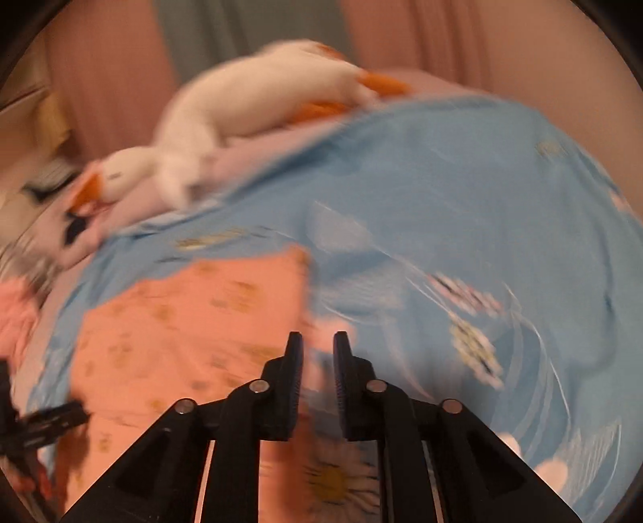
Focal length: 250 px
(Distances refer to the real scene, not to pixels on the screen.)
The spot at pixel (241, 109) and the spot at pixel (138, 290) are 0.38 m apart.
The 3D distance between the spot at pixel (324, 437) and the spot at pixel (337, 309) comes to 0.10 m.
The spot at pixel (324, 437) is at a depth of 0.12 m.
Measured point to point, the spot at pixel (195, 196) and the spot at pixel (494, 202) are 0.46 m apart.
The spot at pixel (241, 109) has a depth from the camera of 0.39 m.
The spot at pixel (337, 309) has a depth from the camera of 0.19 m.
